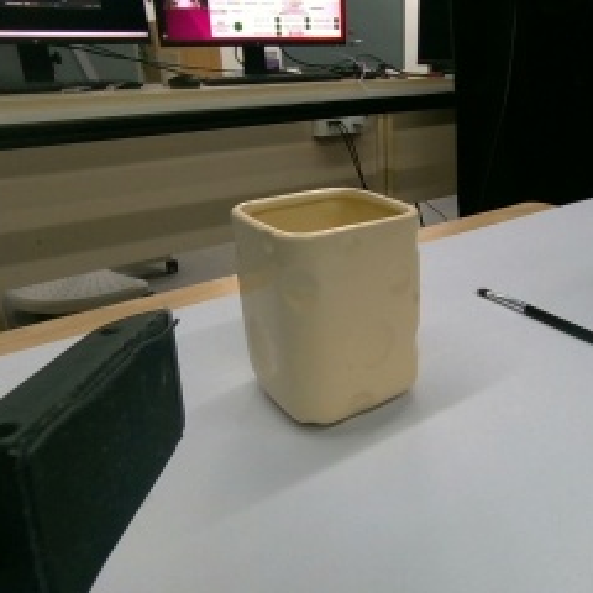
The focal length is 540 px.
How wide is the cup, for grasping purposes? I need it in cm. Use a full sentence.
The cup is roughly 9.7 cm across.

